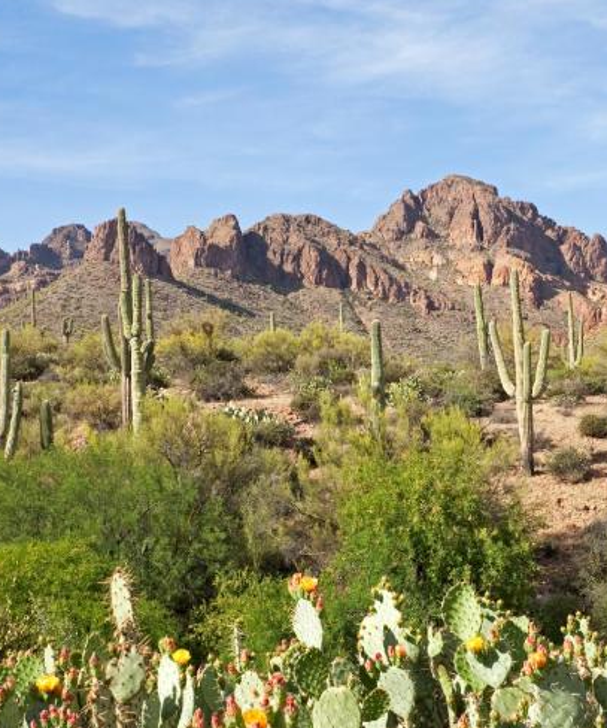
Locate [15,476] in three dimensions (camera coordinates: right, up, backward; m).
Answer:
(-5.04, -1.97, -15.81)

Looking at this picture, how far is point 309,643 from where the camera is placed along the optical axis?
5.38 m

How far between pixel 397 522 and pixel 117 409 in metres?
14.1

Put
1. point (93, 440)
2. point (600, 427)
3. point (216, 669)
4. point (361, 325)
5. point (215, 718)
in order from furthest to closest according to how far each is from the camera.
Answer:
point (361, 325) > point (600, 427) > point (93, 440) > point (216, 669) > point (215, 718)

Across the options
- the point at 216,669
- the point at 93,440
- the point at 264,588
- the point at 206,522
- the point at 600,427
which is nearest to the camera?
the point at 216,669

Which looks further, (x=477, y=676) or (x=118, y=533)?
(x=118, y=533)

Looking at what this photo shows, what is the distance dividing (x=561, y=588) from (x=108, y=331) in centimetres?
1222

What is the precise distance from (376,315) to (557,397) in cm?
5075

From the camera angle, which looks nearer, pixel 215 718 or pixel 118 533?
pixel 215 718

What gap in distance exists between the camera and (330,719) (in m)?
4.18

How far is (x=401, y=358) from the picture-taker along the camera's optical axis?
34.2 meters

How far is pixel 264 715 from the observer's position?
3654mm

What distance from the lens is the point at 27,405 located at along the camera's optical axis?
2583 cm

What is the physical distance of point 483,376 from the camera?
26.7 meters

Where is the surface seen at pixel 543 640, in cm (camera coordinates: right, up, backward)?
(156, -180, -591)

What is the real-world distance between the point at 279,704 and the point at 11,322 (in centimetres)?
5661

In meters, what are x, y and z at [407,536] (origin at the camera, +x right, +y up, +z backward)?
(1.48, -2.43, -12.79)

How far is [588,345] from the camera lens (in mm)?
35515

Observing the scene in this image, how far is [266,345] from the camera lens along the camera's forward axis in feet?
112

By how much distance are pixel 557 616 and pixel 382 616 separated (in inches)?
329

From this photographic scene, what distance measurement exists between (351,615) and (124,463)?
19.4ft

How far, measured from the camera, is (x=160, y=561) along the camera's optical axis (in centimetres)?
1384
